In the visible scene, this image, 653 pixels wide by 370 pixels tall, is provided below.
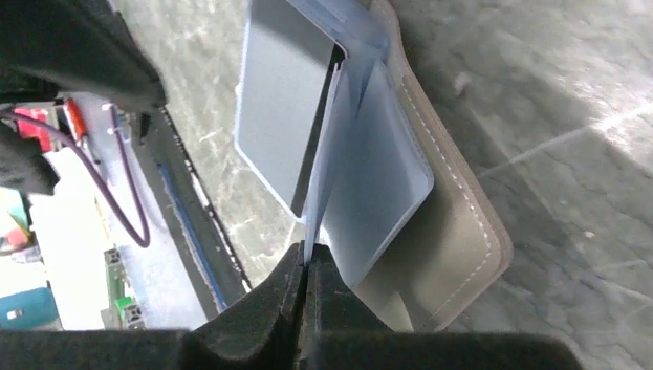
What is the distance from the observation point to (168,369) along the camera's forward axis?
0.103 feet

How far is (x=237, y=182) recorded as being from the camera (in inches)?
11.84

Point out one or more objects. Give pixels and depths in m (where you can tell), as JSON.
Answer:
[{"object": "grey card", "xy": [283, 93], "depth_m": 0.179}, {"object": "thin pale credit card", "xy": [323, 146]}]

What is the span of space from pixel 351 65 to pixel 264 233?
16.3 cm

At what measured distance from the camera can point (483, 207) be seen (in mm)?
123

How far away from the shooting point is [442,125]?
0.15m

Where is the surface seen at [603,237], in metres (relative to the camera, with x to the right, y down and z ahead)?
(0.070, 0.013, 0.113)

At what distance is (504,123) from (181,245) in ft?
1.22

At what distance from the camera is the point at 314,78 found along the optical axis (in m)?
0.16

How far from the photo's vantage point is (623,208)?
0.11 m

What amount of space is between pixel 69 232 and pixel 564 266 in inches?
123.20

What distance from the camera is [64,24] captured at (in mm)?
132

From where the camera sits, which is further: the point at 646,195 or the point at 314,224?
the point at 314,224

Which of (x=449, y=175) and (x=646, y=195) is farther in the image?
(x=449, y=175)

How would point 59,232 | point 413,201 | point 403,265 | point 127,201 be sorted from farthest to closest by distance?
point 59,232, point 127,201, point 403,265, point 413,201

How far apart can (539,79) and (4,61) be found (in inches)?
6.70

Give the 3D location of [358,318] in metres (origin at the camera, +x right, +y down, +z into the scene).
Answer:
(0.006, 0.025, 0.084)

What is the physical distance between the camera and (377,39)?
14.4 cm
